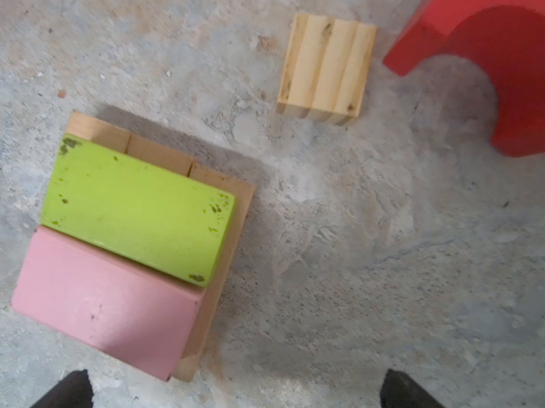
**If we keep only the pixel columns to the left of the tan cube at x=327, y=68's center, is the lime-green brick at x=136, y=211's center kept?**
Yes.

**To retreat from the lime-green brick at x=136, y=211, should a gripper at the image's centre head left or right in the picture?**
Right.

